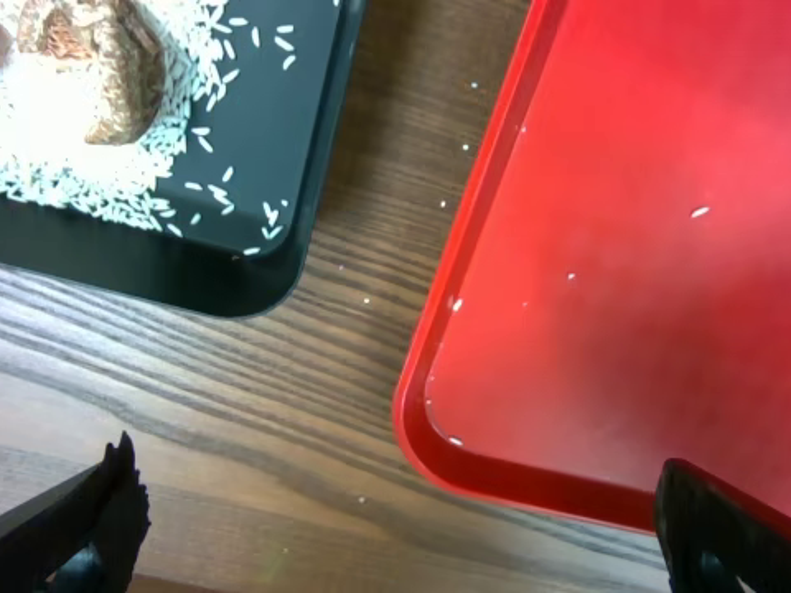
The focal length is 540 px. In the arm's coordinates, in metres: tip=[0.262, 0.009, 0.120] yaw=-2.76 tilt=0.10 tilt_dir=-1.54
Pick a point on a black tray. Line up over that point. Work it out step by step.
Black tray: at (170, 270)
Going straight down, the gripper lands at: (386, 266)
Gap right in the picture ≈ -0.079 m
Gap up in the picture ≈ 0.006 m
Picture right, in the arm's axes = (cos(yaw), sin(yaw)) = (cos(-2.76), sin(-2.76)) = (-0.928, -0.372)
Picture up, in the arm's axes = (-sin(yaw), cos(yaw)) = (0.372, -0.928)
Move = gap right * picture right + gap up * picture up = -0.079 * (-0.928, -0.372) + 0.006 * (0.372, -0.928) = (0.076, 0.024) m
Goal = tip + move = (0.262, 0.009) + (0.076, 0.024) = (0.338, 0.033) m
Length of the move = sqrt(0.076^2 + 0.024^2) = 0.080 m
Lined up already (within 0.02 m)? 0.080 >= 0.02, so no
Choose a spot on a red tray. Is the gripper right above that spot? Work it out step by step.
Red tray: at (674, 312)
Going straight down, the gripper lands at: (386, 266)
Gap right in the picture ≈ 0.126 m
Gap up in the picture ≈ -0.020 m
Picture right, in the arm's axes = (cos(yaw), sin(yaw)) = (cos(-2.76), sin(-2.76)) = (-0.928, -0.372)
Picture up, in the arm's axes = (-sin(yaw), cos(yaw)) = (0.372, -0.928)
Move = gap right * picture right + gap up * picture up = 0.126 * (-0.928, -0.372) + (-0.020) * (0.372, -0.928) = (-0.124, -0.028) m
Goal = tip + move = (0.262, 0.009) + (-0.124, -0.028) = (0.138, -0.019) m
Length of the move = sqrt((-0.124)^2 + (-0.028)^2) = 0.127 m
Lined up (within 0.02 m)? 0.127 >= 0.02, so no
